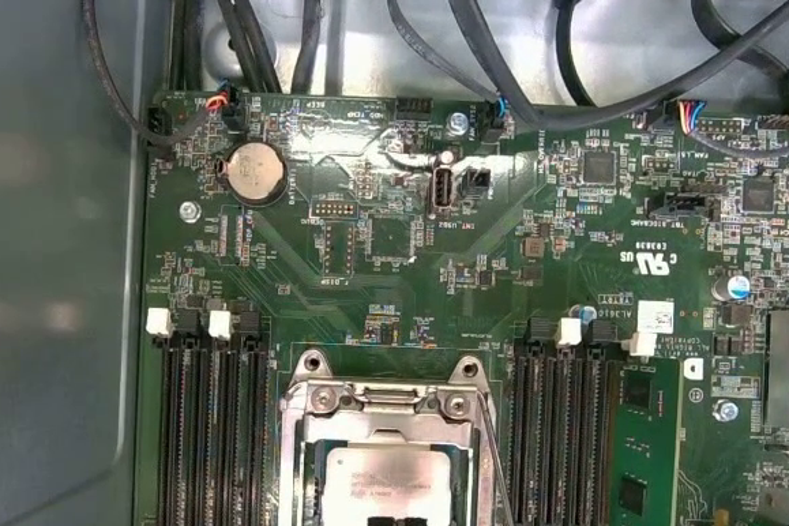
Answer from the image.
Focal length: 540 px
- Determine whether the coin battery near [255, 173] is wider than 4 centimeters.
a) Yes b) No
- b
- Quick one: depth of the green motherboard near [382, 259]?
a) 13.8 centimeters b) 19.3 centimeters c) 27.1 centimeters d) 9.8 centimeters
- b
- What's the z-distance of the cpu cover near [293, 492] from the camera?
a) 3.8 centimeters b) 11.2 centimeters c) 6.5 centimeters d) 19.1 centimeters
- d
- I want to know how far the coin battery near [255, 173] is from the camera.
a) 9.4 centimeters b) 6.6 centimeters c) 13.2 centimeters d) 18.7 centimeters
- d
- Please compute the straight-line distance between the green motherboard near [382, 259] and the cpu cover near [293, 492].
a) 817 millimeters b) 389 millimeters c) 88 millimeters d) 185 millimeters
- c
